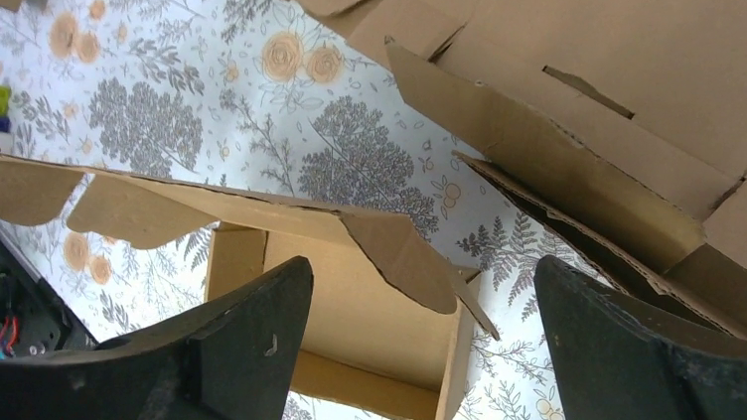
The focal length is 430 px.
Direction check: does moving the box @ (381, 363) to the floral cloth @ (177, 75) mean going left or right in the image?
left
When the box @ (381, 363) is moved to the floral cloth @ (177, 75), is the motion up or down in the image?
up
